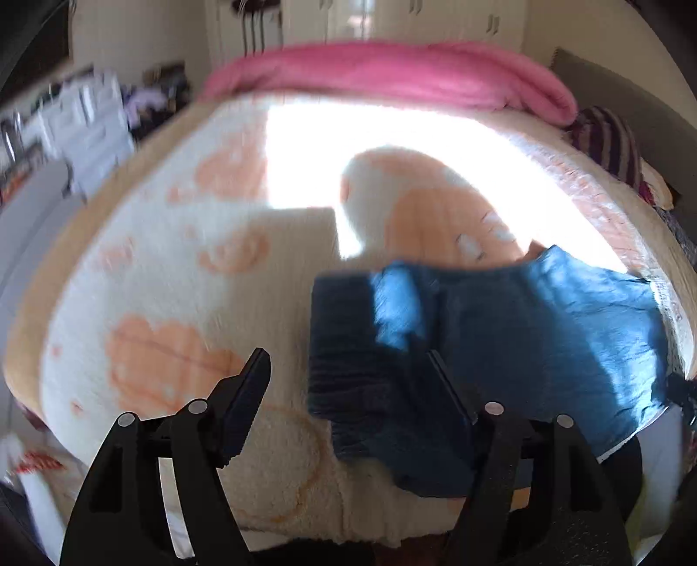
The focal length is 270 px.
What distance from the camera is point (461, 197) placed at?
30.8 cm

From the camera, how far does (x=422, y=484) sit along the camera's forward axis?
0.123m

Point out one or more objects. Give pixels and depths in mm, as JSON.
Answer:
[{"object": "pants", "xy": [501, 340], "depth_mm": 174}]

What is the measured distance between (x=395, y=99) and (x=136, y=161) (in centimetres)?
69.0

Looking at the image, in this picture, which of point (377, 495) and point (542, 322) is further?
point (542, 322)

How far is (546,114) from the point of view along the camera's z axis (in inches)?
31.13

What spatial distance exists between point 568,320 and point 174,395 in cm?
33.6

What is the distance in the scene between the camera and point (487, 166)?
376mm

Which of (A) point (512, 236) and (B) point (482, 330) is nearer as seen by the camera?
(B) point (482, 330)

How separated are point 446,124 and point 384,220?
43.1cm

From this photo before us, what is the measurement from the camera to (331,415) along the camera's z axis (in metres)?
0.139

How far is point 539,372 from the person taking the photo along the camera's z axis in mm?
159

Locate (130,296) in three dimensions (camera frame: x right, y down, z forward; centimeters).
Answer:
(-20.7, 0.8, 19.7)

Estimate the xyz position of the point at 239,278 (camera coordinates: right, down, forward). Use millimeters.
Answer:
(-90, -8, 216)

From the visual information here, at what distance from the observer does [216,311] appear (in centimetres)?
19.6

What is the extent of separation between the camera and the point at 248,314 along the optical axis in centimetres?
19.6

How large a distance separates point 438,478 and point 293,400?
0.103 metres

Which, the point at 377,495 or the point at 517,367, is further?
the point at 517,367
